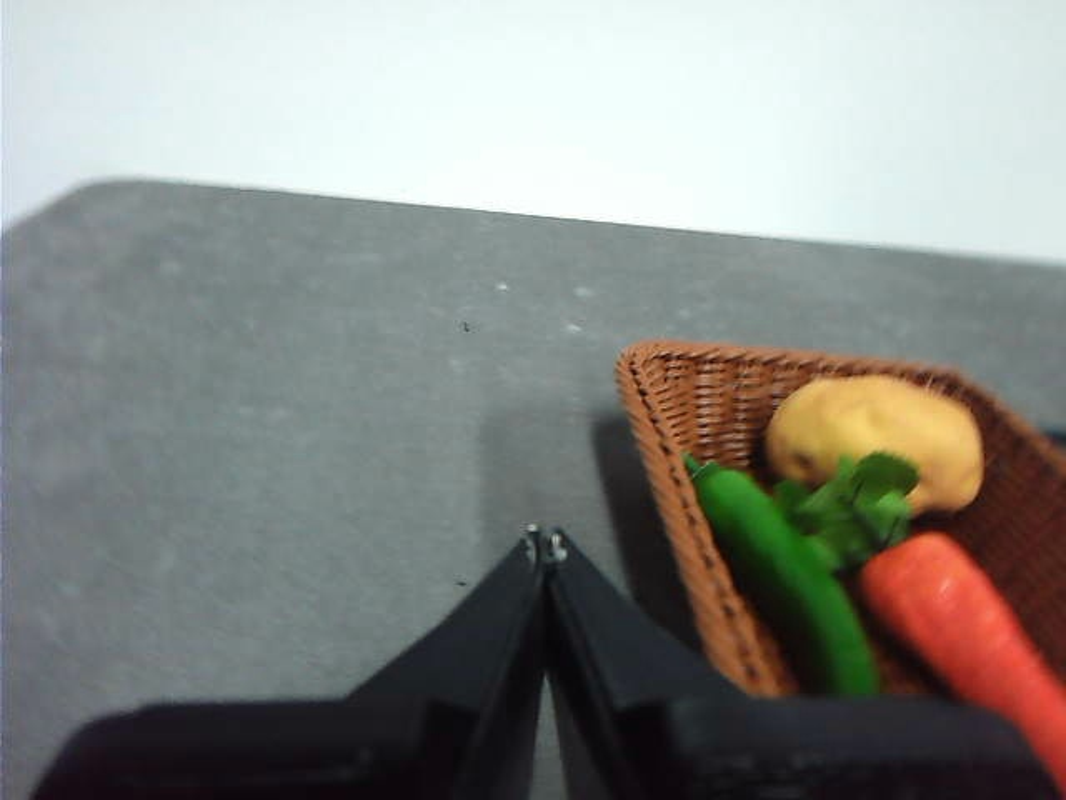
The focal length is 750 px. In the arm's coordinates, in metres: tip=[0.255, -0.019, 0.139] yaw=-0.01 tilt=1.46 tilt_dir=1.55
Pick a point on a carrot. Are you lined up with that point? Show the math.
Carrot: at (966, 625)
Where the gripper would land if it went straight down: below the image
Gap right in the image ≈ 0.161 m
Gap up in the image ≈ 0.095 m
Image right, in the arm's axes = (cos(yaw), sin(yaw)) = (cos(-0.01), sin(-0.01)) = (1.000, -0.010)
Image up, in the arm's axes = (-sin(yaw), cos(yaw)) = (0.010, 1.000)
Move = gap right × image right + gap up × image up = 0.161 × (1.000, -0.010) + 0.095 × (0.010, 1.000) = (0.162, 0.093) m
Goal = tip + move = (0.255, -0.019) + (0.162, 0.093) = (0.417, 0.074) m
Distance to move = √(0.162² + 0.093²) = 0.187 m
Lined up (within 0.02 m)? 0.187 ≥ 0.02, so no
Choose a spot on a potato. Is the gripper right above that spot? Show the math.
Potato: at (875, 437)
Where the gripper would land if it went straight down: below the image
Gap right in the image ≈ 0.153 m
Gap up in the image ≈ 0.181 m
Image right, in the arm's axes = (cos(yaw), sin(yaw)) = (cos(-0.01), sin(-0.01)) = (1.000, -0.010)
Image up, in the arm's axes = (-sin(yaw), cos(yaw)) = (0.010, 1.000)
Move = gap right × image right + gap up × image up = 0.153 × (1.000, -0.010) + 0.181 × (0.010, 1.000) = (0.155, 0.179) m
Goal = tip + move = (0.255, -0.019) + (0.155, 0.179) = (0.410, 0.160) m
Distance to move = √(0.155² + 0.179²) = 0.237 m
Lined up (within 0.02 m)? 0.237 ≥ 0.02, so no
